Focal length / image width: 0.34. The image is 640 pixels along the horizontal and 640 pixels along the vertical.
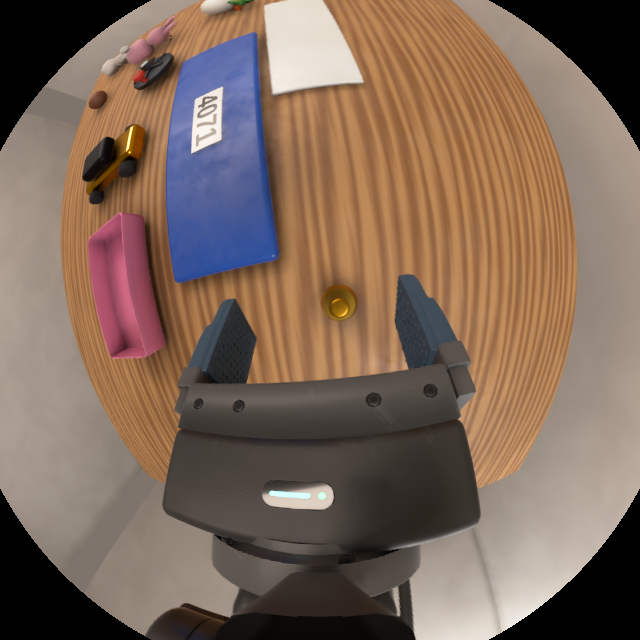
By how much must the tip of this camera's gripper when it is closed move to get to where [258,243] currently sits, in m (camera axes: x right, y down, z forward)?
(-0.069, -0.081, 0.099)

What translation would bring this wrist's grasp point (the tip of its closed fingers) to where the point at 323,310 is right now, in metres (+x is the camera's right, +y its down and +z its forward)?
(0.005, -0.005, 0.117)

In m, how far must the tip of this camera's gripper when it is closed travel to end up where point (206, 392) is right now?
0.081

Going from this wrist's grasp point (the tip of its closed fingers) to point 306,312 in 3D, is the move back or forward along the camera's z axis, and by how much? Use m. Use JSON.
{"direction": "forward", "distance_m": 0.134}

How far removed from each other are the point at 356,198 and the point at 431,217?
0.094m

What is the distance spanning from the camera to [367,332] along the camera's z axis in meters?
0.265

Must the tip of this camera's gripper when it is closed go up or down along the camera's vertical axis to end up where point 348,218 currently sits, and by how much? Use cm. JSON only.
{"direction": "up", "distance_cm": 11.1}

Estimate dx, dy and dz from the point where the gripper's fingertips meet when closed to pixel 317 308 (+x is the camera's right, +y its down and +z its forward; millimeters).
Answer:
(-2, -8, 132)

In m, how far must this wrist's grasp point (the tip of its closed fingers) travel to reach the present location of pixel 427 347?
0.070

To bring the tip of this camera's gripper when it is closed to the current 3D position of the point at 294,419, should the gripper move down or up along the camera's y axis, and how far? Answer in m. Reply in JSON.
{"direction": "down", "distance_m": 0.035}

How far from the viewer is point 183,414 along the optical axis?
0.211ft

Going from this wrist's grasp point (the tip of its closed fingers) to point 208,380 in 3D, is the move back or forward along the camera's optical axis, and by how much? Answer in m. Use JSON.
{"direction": "back", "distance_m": 0.040}

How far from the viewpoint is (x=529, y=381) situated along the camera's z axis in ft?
0.861

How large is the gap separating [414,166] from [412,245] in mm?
105

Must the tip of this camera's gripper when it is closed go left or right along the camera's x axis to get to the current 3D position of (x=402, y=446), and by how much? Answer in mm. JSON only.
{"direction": "right", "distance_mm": 22}

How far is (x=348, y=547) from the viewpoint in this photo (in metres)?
0.031

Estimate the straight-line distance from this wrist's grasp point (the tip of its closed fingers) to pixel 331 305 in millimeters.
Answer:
92

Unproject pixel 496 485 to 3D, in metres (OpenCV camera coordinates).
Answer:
(0.862, 0.809, 0.587)

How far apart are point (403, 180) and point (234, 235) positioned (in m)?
0.213

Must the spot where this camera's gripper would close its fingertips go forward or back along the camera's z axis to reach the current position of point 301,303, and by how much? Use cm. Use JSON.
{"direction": "forward", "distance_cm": 13.2}
